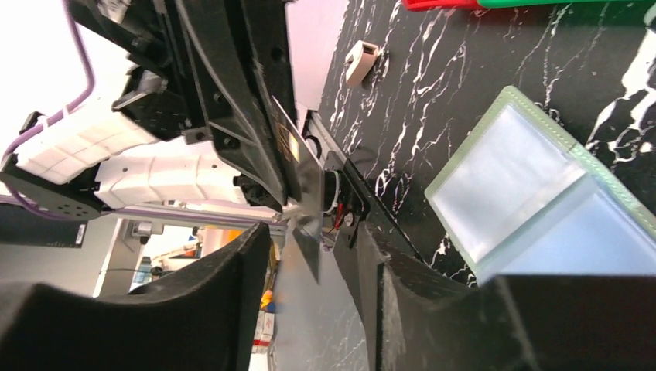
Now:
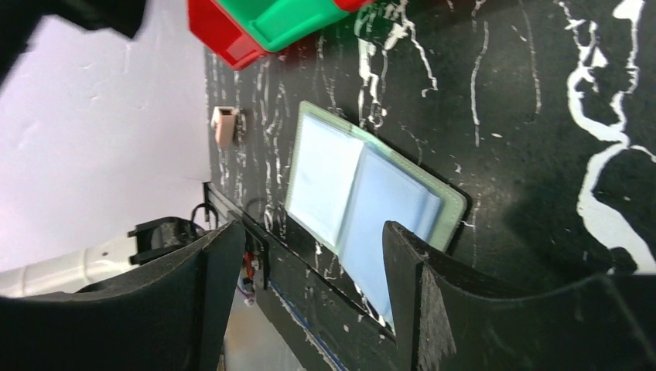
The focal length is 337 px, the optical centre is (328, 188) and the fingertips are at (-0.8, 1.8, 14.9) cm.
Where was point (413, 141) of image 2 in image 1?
out of view
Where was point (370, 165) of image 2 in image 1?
[591, 208]
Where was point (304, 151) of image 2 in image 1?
[485, 147]
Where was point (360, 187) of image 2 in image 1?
[559, 224]
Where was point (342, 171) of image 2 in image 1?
[531, 189]
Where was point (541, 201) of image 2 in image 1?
out of view
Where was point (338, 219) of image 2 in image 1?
[497, 237]
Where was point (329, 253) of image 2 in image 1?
[460, 262]
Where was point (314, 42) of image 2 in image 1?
[550, 10]
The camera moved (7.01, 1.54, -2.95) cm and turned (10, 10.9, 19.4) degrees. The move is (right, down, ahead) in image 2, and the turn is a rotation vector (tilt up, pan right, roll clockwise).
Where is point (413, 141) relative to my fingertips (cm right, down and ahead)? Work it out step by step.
Same point in image 1: out of view, so can't triangulate
Depth ~ 19.1 cm
Right of the camera = (x - centre x) * depth / focal length = (413 - 328) * 19.1 / 337 = 4.8 cm
Down from the camera = (y - centre y) * depth / focal length = (141 - 188) * 19.1 / 337 = -2.7 cm
From the fingertips = (right, down, depth) - fingertips = (4.8, -2.7, 19.1) - (-0.8, 1.8, 14.9) = (5.6, -4.5, 4.2) cm
If I closed now, would that point be between the fingertips? no
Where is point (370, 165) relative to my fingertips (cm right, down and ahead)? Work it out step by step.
Same point in image 1: (591, 208)
Lens distortion: small
With the camera's turn undone = (591, 208) rotated by (-10, -10.9, -19.4) degrees = (504, 192)
Shift in x = 504 - 370 = 134 px
Pixels from centre = 504 - 328 = 176 px
Depth = (focal length * move right - pixels from centre * move ahead) / shift = (337 * 7.01 - 176 * (-2.95)) / 134 = (2362.37 - (-519.2)) / 134 = 2881.57 / 134 = 21.5 cm
Right of the camera = (x - centre x) * depth / focal length = (370 - 328) * 21.5 / 337 = 2.7 cm
Down from the camera = (y - centre y) * depth / focal length = (165 - 188) * 21.5 / 337 = -1.5 cm
From the fingertips = (right, down, depth) - fingertips = (2.7, -1.5, 21.5) - (-0.8, 1.8, 14.9) = (3.5, -3.3, 6.6) cm
If I closed now, would that point be between the fingertips? no
